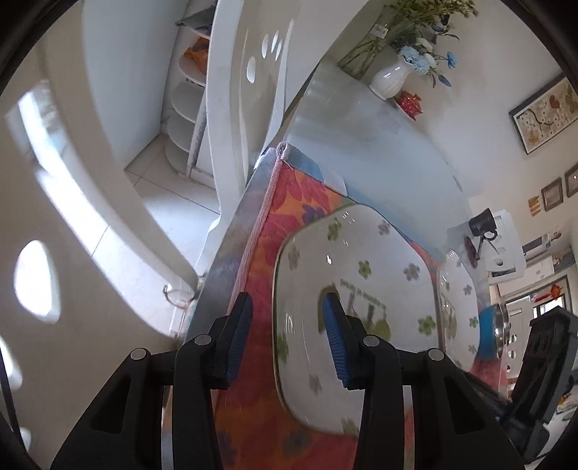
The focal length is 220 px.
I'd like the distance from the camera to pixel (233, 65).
The distance between the lens and pixel (233, 65) is 165 millimetres.
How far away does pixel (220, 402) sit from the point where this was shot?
Measured from the camera, pixel (220, 402) is 104 millimetres away.
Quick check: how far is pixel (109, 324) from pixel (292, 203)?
The vector from pixel (109, 324) to pixel (292, 203) has a length of 196 millimetres.
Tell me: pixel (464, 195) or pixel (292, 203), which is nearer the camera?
When pixel (464, 195) and pixel (292, 203) are compared by distance to the camera, the closer is pixel (292, 203).
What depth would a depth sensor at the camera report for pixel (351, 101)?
Seen from the camera, pixel (351, 101) lies at a depth of 408 millimetres.
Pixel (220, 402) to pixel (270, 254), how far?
Going straight from pixel (220, 402) to pixel (270, 254) covers 108 millimetres.
